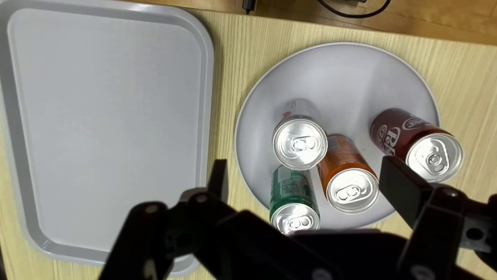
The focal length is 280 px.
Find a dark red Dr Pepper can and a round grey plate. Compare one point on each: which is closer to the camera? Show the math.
Dark red Dr Pepper can: pixel (396, 136), depth ≈ 30.6 cm
Round grey plate: pixel (338, 74), depth ≈ 35.8 cm
Comparison: 30.6 < 35.8
Closer to the camera: dark red Dr Pepper can
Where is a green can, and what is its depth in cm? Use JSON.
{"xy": [292, 186], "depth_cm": 33.8}
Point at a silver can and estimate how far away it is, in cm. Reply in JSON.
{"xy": [299, 144], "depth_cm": 28.6}
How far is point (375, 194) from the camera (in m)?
0.297
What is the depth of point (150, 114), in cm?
39.9
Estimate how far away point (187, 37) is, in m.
0.362
